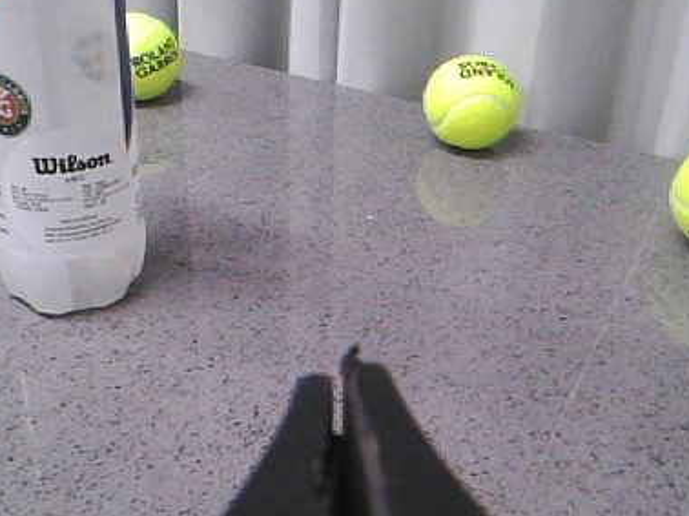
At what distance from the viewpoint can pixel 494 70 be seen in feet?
2.09

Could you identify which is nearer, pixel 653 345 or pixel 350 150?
pixel 653 345

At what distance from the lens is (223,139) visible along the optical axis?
0.66 meters

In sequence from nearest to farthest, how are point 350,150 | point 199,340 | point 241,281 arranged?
point 199,340, point 241,281, point 350,150

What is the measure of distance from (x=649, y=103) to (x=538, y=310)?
0.919 ft

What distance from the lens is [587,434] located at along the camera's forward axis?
0.41 metres

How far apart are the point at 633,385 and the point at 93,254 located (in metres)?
0.27

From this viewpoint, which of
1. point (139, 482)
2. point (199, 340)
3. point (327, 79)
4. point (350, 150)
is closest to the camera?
point (139, 482)

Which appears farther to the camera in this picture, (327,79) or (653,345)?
(327,79)

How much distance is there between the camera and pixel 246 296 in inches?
18.99

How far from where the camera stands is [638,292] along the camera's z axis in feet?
1.66

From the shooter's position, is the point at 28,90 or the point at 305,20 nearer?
the point at 28,90

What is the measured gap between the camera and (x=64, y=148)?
1.312 feet

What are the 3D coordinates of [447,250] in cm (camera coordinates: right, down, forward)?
(6.1, -0.4, 53.5)

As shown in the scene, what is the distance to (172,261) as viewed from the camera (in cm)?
50.7

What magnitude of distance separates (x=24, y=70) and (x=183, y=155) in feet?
0.84

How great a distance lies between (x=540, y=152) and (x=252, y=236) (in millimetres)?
245

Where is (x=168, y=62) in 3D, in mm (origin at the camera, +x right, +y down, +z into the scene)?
(-136, -151, 683)

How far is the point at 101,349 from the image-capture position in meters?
0.44

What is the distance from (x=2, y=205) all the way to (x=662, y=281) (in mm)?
356

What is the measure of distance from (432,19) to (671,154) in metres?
0.21

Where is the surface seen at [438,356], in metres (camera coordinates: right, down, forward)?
(0.046, 0.048, 0.447)

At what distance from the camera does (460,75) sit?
0.63m
